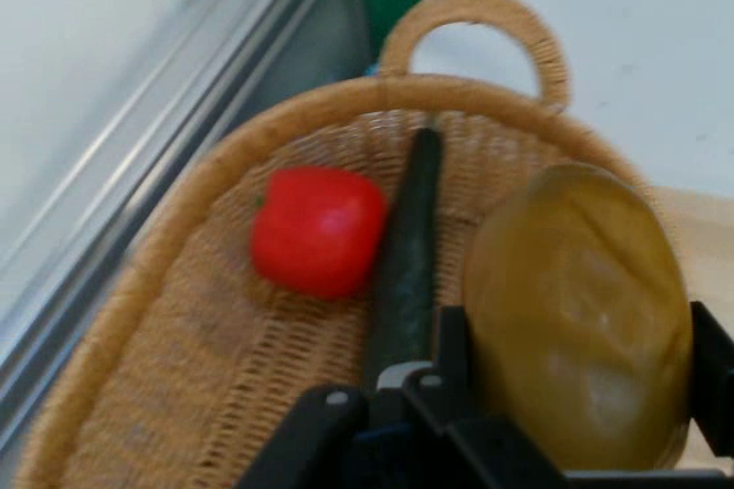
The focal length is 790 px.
How wide must the gripper open to fit around the red vegetable @ (318, 231), in millimeters? Just the number.
64
What depth does the camera see the cucumber @ (410, 248) at, in millimeters? Just the number.
404
dist the red vegetable @ (318, 231) to the cucumber @ (410, 248), in millimeters? Just the number.
47
